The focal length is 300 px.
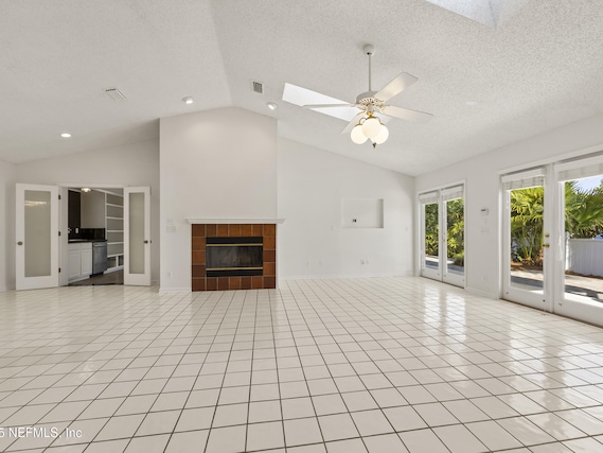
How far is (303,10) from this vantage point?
2.99 meters

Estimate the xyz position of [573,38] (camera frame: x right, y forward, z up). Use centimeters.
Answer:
(232, 254, 159)

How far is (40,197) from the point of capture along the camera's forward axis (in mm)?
6246

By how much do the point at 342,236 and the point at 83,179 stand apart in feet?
19.2

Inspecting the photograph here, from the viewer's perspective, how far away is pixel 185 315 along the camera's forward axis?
424 cm

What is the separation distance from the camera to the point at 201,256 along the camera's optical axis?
588 centimetres

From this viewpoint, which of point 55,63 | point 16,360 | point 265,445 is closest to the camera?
point 265,445

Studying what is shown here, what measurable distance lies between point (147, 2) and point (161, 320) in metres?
3.61

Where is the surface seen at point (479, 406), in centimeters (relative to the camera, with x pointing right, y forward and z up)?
(119, 200, -120)

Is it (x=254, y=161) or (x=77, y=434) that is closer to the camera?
(x=77, y=434)

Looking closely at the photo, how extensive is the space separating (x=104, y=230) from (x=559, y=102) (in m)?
9.79

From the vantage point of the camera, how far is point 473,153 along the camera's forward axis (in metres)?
5.48

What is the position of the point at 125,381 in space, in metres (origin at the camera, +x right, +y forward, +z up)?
(-1.38, 2.39, -1.21)

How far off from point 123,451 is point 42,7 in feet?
11.8

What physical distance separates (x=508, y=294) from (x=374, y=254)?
3.07m

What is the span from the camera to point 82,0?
109 inches

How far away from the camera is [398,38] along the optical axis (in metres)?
3.01

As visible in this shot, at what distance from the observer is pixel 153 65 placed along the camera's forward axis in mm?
4041

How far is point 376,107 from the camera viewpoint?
2883mm

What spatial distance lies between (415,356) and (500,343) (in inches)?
41.8

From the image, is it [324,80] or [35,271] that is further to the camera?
[35,271]

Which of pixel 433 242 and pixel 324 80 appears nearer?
pixel 324 80

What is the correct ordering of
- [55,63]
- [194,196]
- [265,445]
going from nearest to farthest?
[265,445], [55,63], [194,196]
